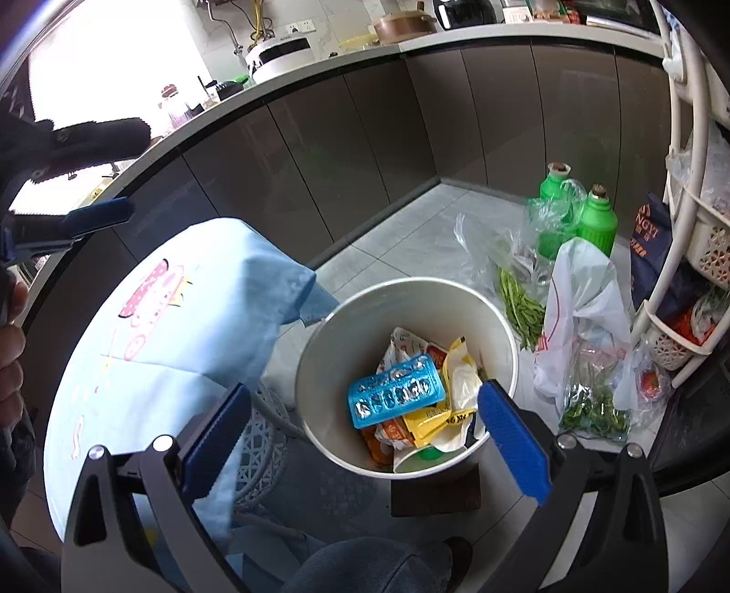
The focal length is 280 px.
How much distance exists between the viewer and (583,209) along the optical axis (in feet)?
1.633

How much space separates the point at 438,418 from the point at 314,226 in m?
1.008

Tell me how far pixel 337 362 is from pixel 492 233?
27.13 inches

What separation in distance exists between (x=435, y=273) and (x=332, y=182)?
55.2 cm

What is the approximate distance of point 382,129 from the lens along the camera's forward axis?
1.063 m

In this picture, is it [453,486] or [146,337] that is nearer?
[146,337]

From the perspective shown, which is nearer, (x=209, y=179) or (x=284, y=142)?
(x=209, y=179)

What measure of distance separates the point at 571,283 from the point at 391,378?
0.524 metres

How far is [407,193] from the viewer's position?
1.322 metres

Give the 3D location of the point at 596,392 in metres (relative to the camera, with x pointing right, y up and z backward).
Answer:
(0.533, -0.206, -0.463)

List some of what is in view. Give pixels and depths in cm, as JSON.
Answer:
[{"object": "blue-clothed tabletop", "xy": [183, 329], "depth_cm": 20.2}, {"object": "white bin", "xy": [456, 297], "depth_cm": 26.9}, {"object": "green cap", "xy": [429, 453], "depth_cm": 25.5}, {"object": "blue pill pack", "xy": [395, 392], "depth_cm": 27.8}]

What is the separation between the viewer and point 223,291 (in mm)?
216

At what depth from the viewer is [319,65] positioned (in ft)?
2.508

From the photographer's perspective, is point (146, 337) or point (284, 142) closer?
point (146, 337)

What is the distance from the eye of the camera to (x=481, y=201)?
117.8cm

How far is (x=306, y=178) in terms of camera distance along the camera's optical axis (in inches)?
39.02

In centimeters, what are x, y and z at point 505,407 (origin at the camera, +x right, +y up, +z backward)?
(4.9, -3.7, -8.6)

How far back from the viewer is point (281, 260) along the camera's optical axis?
27.0 centimetres
